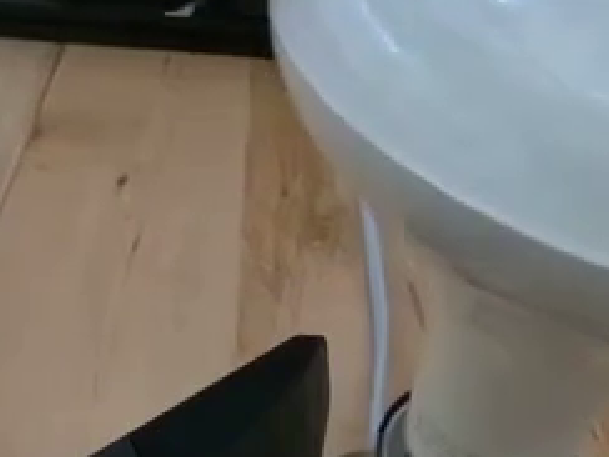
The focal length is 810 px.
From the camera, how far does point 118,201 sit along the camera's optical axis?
1.121 ft

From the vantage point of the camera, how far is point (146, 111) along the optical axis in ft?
1.30

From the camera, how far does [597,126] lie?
6.9 centimetres

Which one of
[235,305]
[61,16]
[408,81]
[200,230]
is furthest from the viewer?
[61,16]

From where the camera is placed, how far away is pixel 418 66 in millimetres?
74

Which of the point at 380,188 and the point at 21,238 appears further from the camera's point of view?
the point at 21,238

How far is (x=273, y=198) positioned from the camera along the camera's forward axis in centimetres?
34.7

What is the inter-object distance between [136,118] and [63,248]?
3.67 inches

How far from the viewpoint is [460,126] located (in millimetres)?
71

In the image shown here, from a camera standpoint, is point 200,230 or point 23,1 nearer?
point 200,230

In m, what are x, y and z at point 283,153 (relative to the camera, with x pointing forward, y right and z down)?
(0.375, -0.008, -0.034)

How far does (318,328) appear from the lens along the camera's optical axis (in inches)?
11.43

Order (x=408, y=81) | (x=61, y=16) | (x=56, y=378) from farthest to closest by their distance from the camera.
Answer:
(x=61, y=16) > (x=56, y=378) > (x=408, y=81)

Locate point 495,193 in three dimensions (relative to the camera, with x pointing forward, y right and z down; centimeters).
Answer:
(6.8, 1.6, -0.3)

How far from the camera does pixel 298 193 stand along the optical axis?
0.35 metres

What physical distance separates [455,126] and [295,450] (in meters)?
0.04

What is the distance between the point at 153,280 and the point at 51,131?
109mm

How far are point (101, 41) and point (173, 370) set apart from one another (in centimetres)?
22.6

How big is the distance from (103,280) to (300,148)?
116mm

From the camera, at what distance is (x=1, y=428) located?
0.835 feet

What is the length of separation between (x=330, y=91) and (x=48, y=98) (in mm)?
344

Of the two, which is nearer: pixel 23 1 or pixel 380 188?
pixel 380 188

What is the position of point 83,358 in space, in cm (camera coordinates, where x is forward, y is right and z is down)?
(27.6, -6.8, 4.1)
